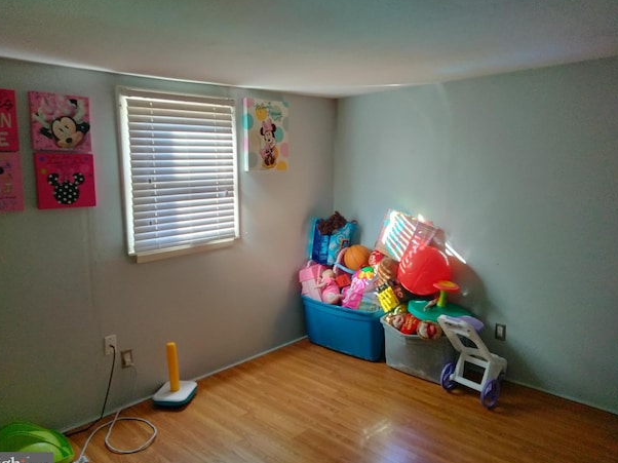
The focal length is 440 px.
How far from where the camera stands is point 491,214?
118 inches

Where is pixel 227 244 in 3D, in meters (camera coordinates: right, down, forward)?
(-0.58, 0.10, 3.16)

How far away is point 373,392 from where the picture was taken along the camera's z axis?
2.88 meters

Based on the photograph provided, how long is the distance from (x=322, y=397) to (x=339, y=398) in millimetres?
104

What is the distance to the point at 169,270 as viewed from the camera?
2.86 m

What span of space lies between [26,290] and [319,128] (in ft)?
8.05

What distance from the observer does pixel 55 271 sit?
2.37 meters

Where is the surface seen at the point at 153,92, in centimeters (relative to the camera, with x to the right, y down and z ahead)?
(-94, -83, 266)

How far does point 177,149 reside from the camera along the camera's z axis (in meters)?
2.81

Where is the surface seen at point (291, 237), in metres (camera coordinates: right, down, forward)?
(-0.15, 0.05, 3.64)

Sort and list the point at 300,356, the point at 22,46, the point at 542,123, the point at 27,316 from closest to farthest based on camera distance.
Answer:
the point at 22,46 < the point at 27,316 < the point at 542,123 < the point at 300,356

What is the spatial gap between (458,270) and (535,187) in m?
0.76

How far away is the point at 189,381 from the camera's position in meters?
2.99

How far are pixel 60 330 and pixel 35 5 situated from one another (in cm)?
169

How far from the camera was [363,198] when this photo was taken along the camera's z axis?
3.75 metres

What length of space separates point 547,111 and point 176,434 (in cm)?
286

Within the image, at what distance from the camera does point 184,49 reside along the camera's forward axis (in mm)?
2004

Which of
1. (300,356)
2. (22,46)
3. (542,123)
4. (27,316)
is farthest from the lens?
(300,356)

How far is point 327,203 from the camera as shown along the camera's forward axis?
3.95m

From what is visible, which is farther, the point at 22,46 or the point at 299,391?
the point at 299,391

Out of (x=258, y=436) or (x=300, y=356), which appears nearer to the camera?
(x=258, y=436)

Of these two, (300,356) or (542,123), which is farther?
(300,356)

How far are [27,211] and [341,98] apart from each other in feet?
8.30
